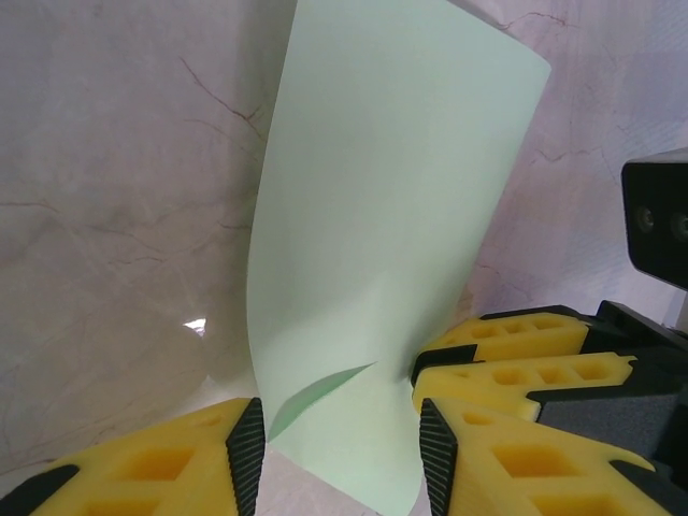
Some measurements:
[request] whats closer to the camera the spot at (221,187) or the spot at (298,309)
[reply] spot at (221,187)
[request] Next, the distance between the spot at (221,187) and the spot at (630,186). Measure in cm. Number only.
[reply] 14.2
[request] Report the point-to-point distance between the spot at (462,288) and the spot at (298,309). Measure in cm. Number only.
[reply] 7.8
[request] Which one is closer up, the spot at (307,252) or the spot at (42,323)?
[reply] spot at (42,323)
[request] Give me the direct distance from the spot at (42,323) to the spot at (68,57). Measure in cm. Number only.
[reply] 4.3
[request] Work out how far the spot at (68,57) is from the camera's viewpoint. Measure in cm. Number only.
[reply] 6.3
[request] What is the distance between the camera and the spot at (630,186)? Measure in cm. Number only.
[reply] 14.7
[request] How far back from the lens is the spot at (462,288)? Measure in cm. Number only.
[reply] 16.2
